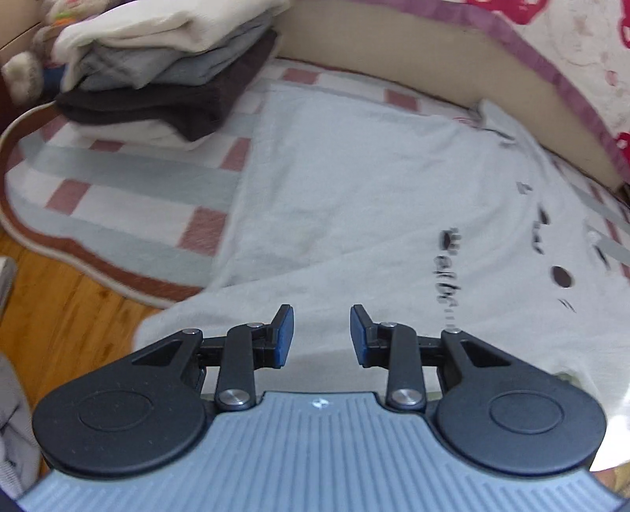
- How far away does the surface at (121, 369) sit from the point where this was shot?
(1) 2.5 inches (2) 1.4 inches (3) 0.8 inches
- (1)
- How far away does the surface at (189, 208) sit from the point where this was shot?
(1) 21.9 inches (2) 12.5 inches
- (2)
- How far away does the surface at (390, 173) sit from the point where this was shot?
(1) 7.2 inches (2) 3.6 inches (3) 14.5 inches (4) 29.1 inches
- (3)
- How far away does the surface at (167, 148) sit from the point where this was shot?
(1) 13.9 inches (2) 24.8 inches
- (1)
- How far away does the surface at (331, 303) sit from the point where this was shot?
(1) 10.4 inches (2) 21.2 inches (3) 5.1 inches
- (1)
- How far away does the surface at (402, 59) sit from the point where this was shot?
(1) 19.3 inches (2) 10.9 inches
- (1)
